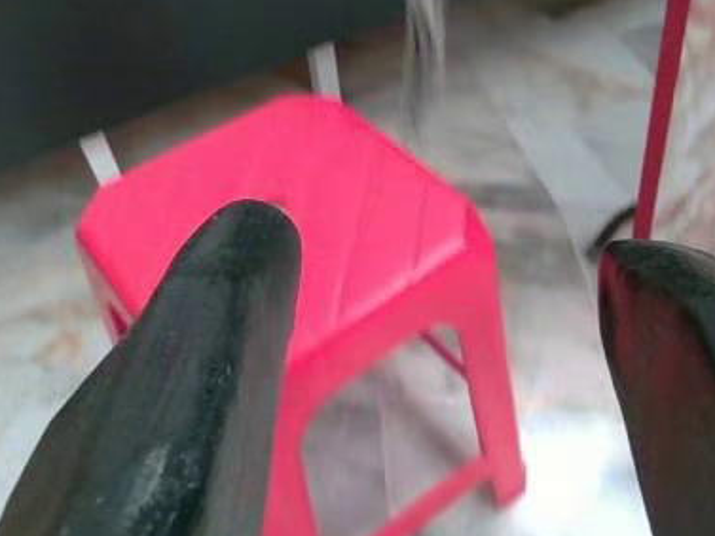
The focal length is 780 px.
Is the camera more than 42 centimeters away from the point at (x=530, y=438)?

yes

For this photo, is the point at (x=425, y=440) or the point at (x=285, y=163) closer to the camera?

point at (x=285, y=163)

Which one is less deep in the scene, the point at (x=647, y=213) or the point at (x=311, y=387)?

point at (x=311, y=387)

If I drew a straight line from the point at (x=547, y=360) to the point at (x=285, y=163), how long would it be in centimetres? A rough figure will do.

52

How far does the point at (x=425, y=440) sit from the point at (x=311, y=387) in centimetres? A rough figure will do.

45

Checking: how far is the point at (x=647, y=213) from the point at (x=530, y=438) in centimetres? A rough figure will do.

40

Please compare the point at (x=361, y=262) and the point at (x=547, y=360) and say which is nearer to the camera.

point at (x=361, y=262)

